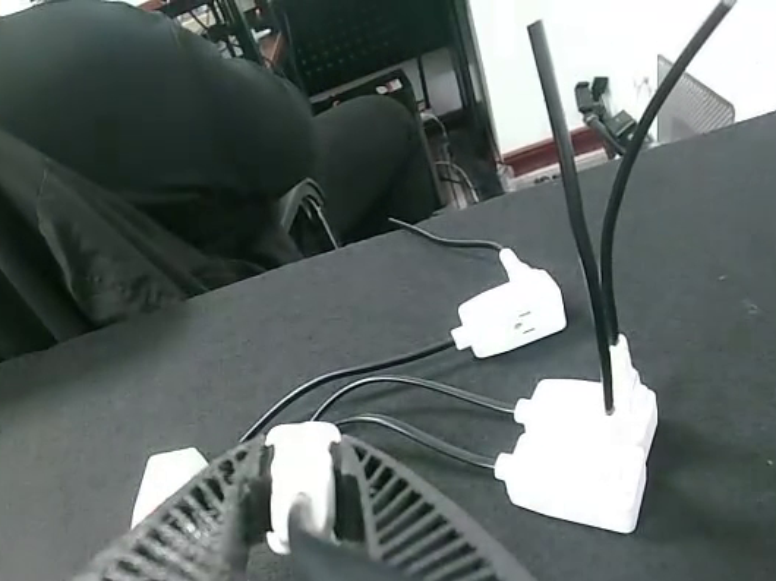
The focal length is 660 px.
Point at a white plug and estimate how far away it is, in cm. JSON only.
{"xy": [576, 467], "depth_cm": 24.5}
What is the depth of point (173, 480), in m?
0.33
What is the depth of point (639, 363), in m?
0.29
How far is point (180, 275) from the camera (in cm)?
47.8
